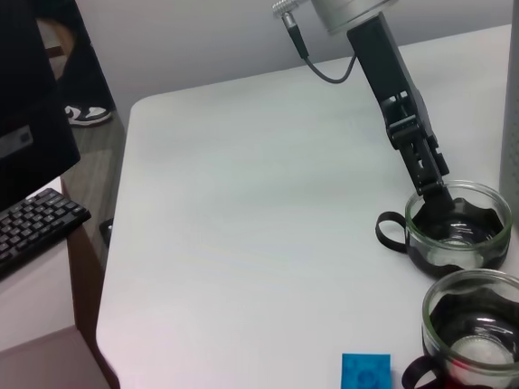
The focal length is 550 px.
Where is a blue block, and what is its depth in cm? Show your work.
Location: (364, 371)
Endpoints: (342, 371), (390, 371)
Size in pixels = 390 − 342 = 48 px
True size ≈ 3.1 cm
Distance from the camera = focal length × true size ÷ size in pixels = 550 × 3.1 ÷ 48 = 35.5 cm
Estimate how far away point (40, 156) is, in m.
0.767
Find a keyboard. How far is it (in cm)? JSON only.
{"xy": [39, 222], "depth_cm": 82.2}
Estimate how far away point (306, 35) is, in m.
0.755
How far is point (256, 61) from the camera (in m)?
0.773
